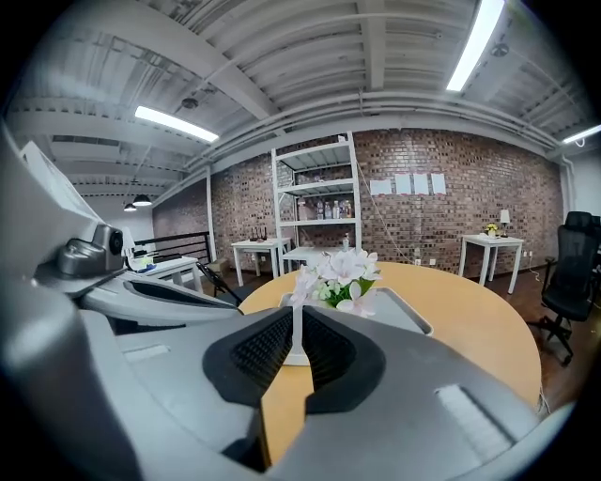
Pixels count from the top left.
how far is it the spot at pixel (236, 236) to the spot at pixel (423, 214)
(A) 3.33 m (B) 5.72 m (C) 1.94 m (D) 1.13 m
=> (A)
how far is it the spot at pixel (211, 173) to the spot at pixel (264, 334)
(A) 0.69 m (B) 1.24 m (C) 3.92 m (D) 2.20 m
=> (C)
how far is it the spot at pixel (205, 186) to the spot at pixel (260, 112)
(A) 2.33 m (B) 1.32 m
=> (A)
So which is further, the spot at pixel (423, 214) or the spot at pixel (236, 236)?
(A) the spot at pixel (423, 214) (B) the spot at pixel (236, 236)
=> (B)
